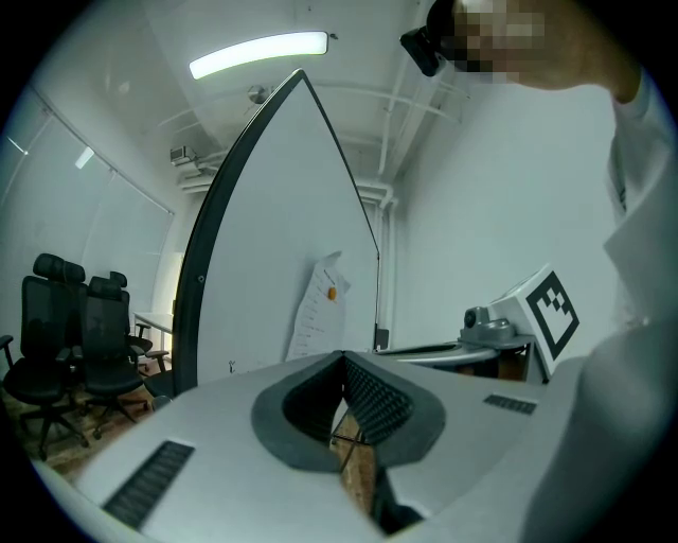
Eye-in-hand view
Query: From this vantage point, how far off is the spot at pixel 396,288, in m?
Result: 2.05 metres.
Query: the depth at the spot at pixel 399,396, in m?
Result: 0.05 metres.
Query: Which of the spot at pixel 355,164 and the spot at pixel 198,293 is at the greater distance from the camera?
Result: The spot at pixel 355,164.
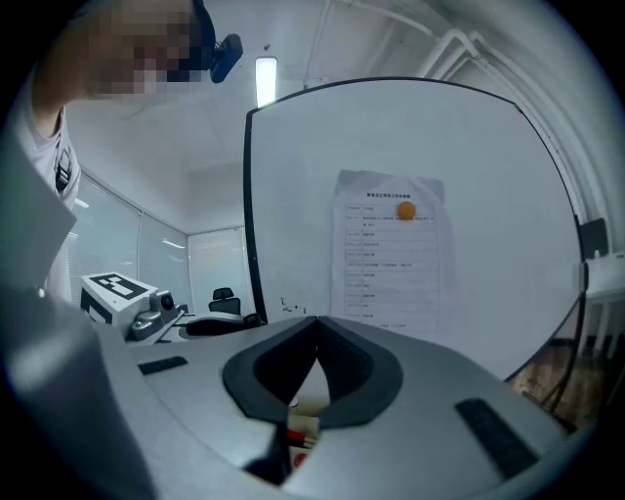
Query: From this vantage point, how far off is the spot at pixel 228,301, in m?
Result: 2.20 metres.
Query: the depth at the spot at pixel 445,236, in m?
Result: 0.19 metres.
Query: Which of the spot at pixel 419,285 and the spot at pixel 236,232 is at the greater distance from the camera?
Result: The spot at pixel 236,232.
